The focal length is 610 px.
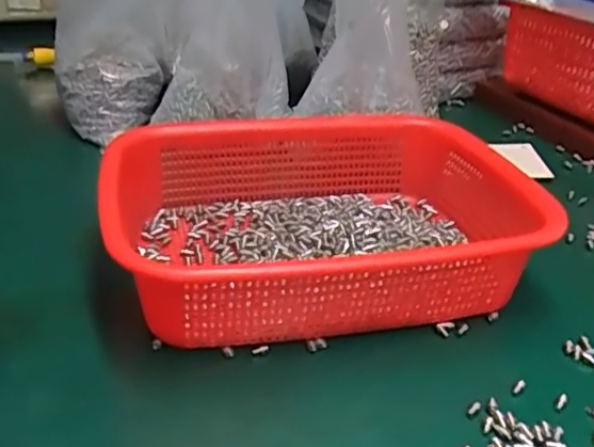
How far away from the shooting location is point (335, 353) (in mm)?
375

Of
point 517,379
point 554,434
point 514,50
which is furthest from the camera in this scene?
point 514,50

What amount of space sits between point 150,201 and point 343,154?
6.51 inches

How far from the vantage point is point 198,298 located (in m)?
0.330

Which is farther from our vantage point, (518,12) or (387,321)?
(518,12)

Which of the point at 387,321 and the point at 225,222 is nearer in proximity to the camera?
the point at 387,321

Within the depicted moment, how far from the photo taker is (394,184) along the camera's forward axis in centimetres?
54.2

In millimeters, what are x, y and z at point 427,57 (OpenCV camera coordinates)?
(134, -172, 638)

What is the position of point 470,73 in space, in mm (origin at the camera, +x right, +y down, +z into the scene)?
(215, -186, 766)

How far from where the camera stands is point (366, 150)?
52.1 centimetres

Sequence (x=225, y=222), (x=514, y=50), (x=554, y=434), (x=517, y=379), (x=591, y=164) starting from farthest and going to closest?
(x=514, y=50) > (x=591, y=164) > (x=225, y=222) > (x=517, y=379) > (x=554, y=434)

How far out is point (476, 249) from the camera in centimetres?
35.2

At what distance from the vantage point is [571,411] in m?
0.342

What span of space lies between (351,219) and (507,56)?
0.369 m

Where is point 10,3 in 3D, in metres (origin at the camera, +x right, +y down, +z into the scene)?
(-0.517, -0.396, 1.086)

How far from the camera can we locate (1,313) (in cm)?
37.5

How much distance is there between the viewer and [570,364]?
0.375 meters

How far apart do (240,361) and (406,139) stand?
0.831 feet

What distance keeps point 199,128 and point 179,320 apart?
0.633 ft

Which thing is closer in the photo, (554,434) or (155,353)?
(554,434)

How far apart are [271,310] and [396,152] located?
23.5 centimetres

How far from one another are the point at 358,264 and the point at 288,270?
39mm

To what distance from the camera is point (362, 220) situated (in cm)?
46.7
